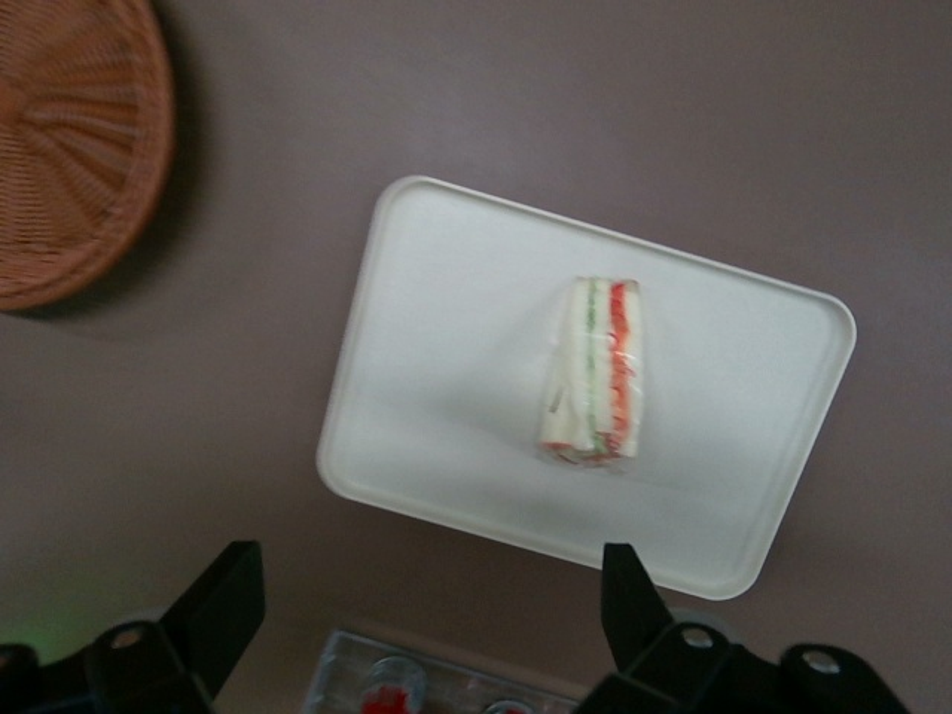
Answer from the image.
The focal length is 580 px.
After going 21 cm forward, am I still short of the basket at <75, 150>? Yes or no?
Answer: Yes.
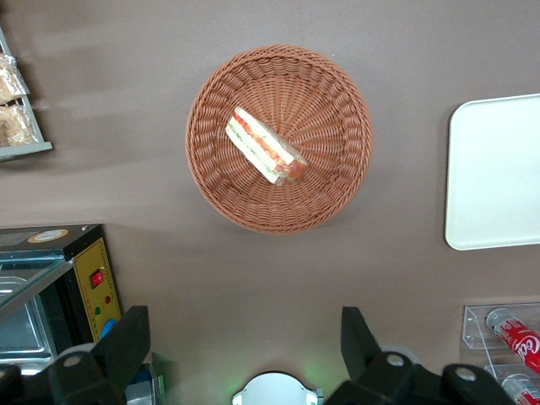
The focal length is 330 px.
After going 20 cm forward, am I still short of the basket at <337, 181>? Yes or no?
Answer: Yes.
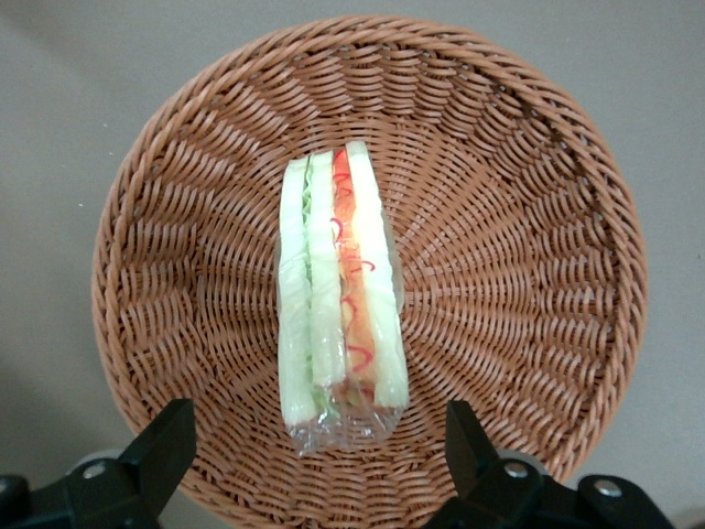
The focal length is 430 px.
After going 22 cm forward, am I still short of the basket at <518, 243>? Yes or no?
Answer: No.
